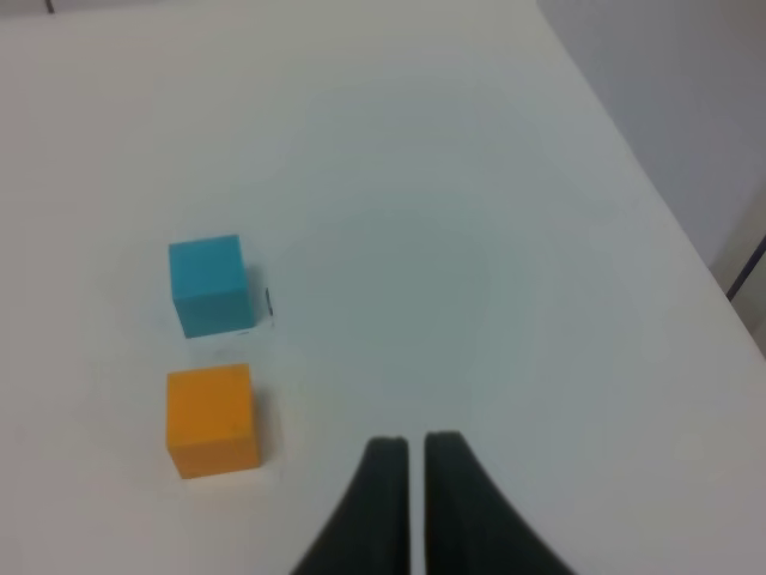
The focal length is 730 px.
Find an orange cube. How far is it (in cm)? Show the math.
Pixel: (211, 406)
Edges: (204, 369), (217, 473)
Size in the image = √((217 − 204)² + (473 − 369)²) = 105 px
Actual size ≈ 5.2 cm
Depth = focal length × actual size / size in the image = 730 × 5.2 / 105 = 36.2 cm
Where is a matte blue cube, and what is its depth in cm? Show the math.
Pixel: (208, 278)
Edges: (202, 240), (217, 332)
Size in the image = √((217 − 202)² + (332 − 240)²) = 93 px
Actual size ≈ 5.4 cm
Depth = focal length × actual size / size in the image = 730 × 5.4 / 93 = 42.4 cm
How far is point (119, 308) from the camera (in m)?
0.44
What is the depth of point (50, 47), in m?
0.61
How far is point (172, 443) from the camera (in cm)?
34.7
